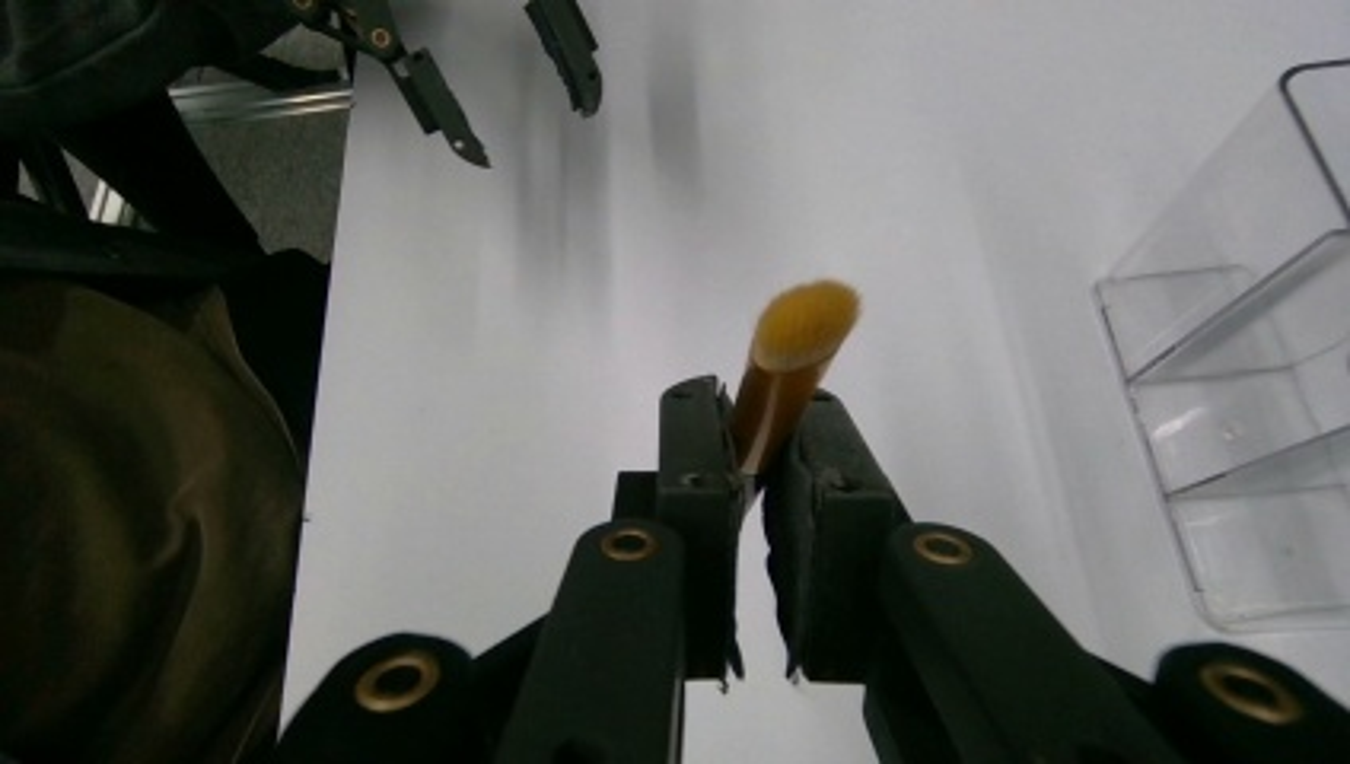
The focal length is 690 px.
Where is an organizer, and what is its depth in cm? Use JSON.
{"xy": [1224, 294], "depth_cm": 19.5}
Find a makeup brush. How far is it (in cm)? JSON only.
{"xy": [807, 319], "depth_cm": 7.5}
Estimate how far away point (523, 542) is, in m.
0.25
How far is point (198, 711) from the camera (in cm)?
32.2
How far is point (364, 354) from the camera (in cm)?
28.6
